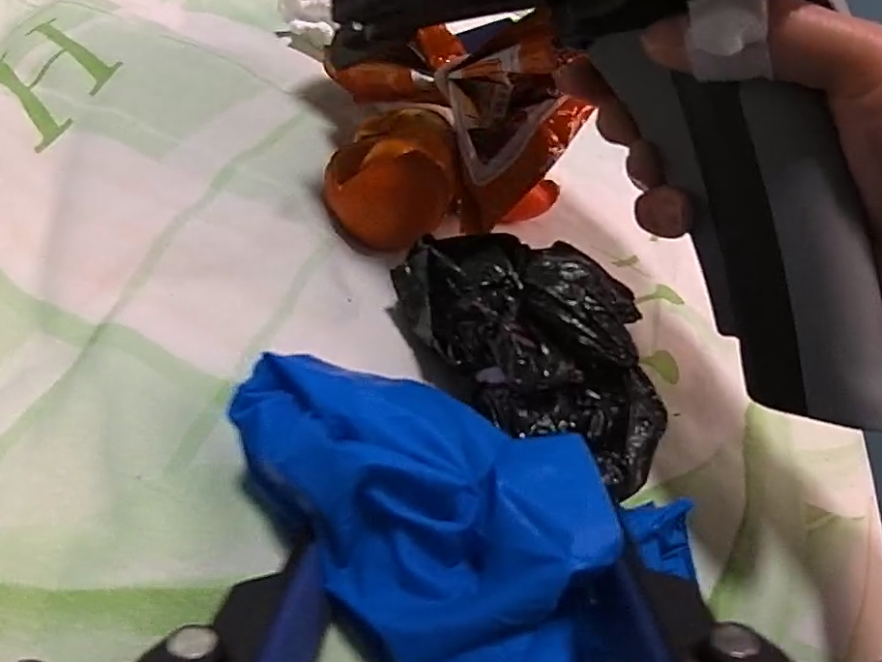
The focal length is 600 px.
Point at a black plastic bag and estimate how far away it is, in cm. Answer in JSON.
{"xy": [540, 343], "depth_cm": 14.1}
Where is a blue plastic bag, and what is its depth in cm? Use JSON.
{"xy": [462, 556], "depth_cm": 10.5}
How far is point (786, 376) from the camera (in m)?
0.129
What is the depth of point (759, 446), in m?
0.215
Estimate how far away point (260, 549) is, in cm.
12.0
